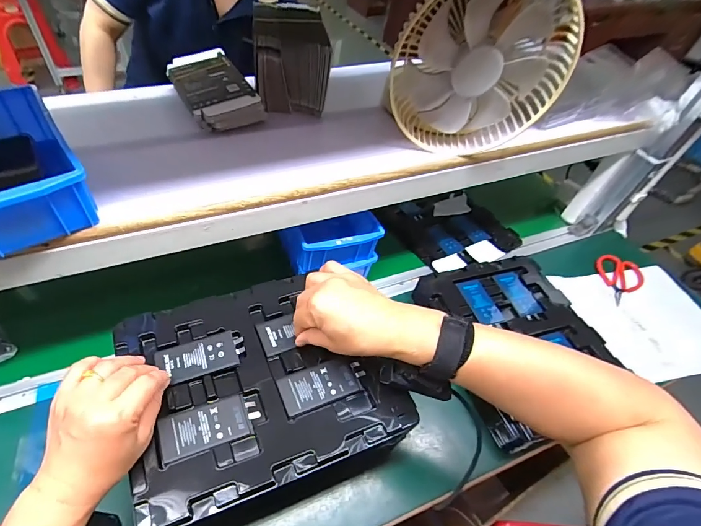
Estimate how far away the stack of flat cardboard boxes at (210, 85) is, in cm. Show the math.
Endpoints: (188, 55), (242, 127)
True size: about 12.8 cm
Size in pixels = sqrt((242 - 188)^2 + (127 - 55)^2) = 90 px
Focal length: about 370 px
Depth = focal length * true size / size in pixels = 370 * 12.8 / 90 = 52.6 cm
